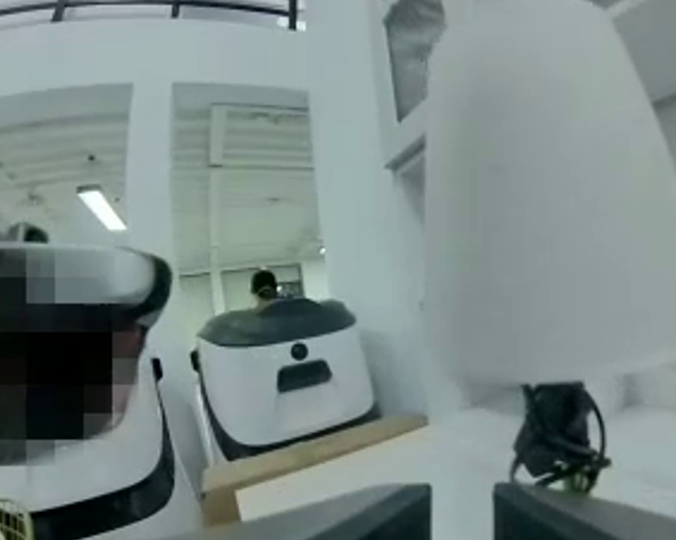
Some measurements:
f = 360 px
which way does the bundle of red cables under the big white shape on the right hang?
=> The cables under the big white shape are mostly black, not red, and they hang downward.
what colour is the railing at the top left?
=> Black
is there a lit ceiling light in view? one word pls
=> Yes
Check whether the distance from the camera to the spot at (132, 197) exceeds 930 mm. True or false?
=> True.
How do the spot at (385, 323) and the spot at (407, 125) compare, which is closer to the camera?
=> The spot at (407, 125).
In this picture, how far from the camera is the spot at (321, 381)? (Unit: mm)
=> Approx. 1106 mm.
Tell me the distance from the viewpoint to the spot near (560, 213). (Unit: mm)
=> Approx. 114 mm.
